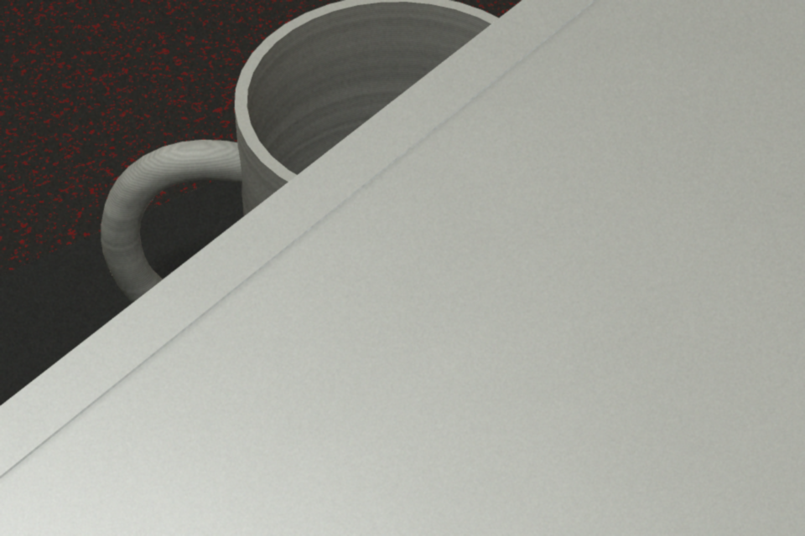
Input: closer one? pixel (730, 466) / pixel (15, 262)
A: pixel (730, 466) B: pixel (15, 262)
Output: A
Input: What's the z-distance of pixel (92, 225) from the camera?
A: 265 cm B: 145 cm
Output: B
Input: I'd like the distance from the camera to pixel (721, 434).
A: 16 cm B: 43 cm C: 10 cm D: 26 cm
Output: D
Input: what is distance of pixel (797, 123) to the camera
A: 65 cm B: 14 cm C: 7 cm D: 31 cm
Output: D
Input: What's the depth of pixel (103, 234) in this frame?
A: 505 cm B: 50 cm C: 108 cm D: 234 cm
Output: B
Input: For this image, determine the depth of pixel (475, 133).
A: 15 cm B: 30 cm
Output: B
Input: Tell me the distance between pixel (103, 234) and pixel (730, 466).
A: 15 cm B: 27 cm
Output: B
